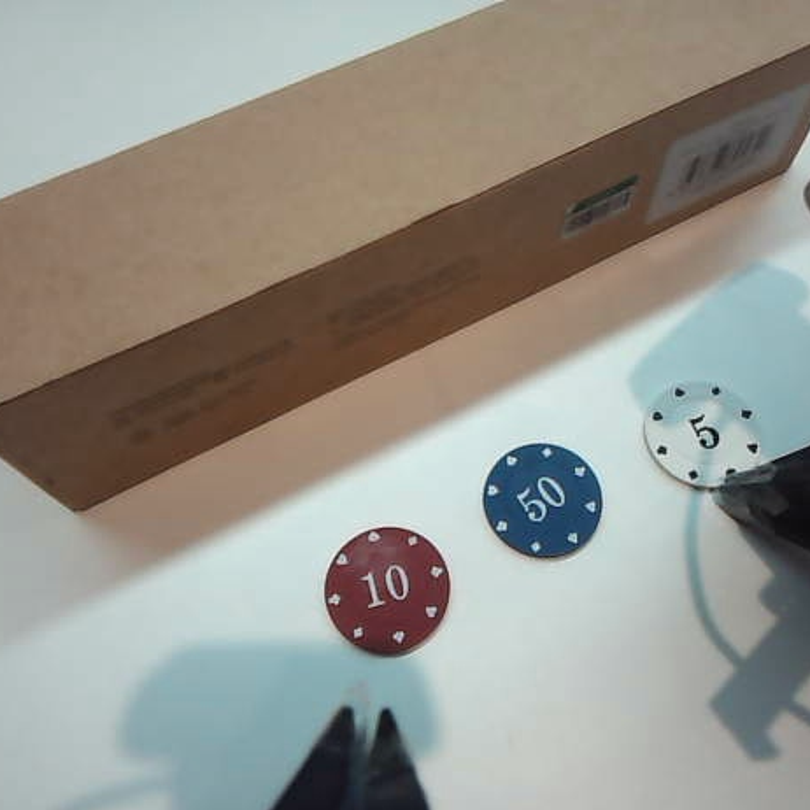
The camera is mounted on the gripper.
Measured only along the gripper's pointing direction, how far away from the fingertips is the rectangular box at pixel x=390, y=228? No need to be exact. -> 16 cm
